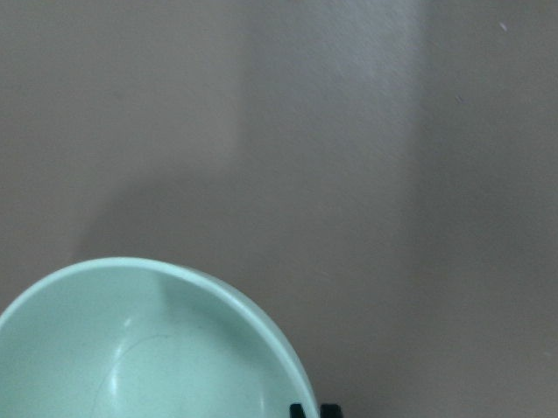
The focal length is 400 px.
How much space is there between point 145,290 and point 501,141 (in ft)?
0.63

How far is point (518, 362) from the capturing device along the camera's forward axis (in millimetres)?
198

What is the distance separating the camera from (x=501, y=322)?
0.20 m

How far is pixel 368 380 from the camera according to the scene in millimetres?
204

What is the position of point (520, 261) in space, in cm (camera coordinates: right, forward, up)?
(12.0, 20.0, -2.6)

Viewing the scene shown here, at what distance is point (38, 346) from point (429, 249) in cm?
19.3

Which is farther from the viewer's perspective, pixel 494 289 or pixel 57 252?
pixel 57 252

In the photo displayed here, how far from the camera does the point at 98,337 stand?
0.20 metres

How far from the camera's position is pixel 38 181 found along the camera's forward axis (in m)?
0.23

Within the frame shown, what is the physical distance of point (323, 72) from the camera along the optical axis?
0.699 ft

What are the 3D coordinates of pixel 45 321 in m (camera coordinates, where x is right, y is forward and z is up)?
(-0.107, 0.185, -0.051)

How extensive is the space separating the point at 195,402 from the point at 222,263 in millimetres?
68

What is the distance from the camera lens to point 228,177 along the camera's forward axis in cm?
21.5

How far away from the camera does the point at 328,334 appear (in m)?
0.21

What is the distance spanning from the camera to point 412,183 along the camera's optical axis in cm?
20.6

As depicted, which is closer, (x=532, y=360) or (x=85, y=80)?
(x=532, y=360)

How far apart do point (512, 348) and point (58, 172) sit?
25.5cm

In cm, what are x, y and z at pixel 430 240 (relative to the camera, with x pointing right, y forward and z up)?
(7.7, 20.4, -1.6)

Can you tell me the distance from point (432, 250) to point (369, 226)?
0.110 ft

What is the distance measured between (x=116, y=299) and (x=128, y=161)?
0.07 m

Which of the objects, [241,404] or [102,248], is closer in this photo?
[241,404]
